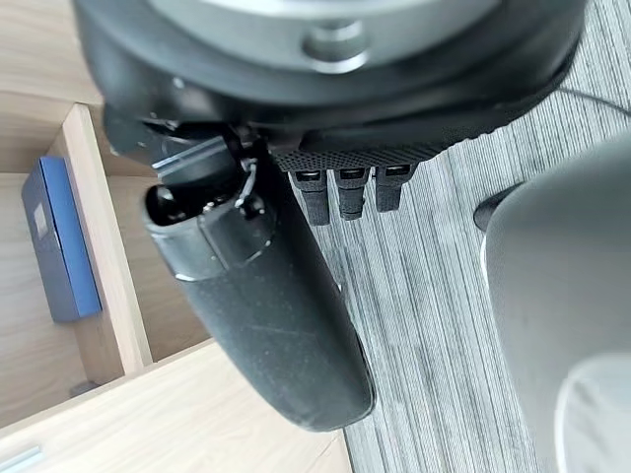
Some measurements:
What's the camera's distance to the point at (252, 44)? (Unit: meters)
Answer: about 0.044 meters
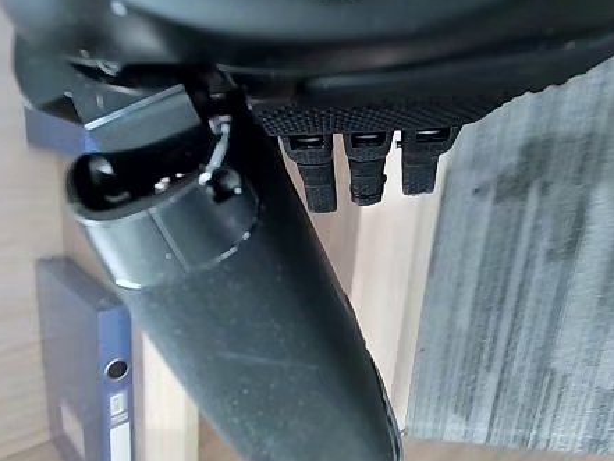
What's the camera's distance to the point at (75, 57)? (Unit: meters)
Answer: about 0.056 meters
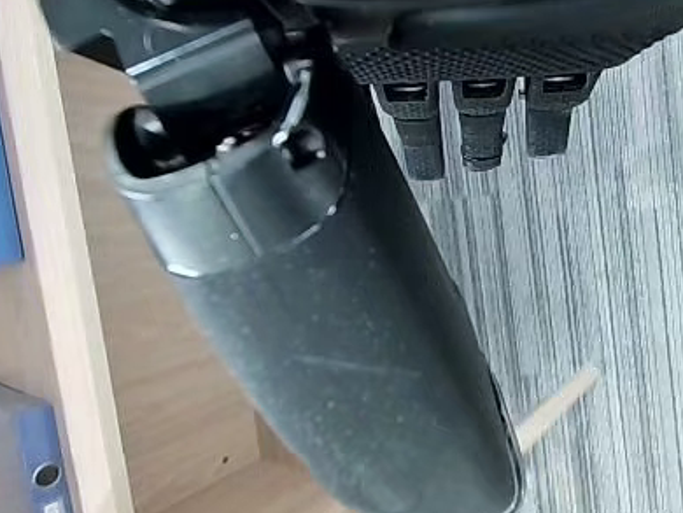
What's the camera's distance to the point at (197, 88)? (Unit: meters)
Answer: about 0.065 meters
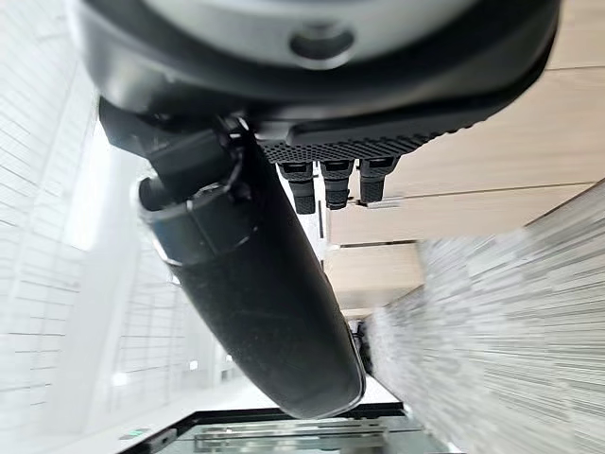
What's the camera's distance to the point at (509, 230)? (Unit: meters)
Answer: about 1.003 meters
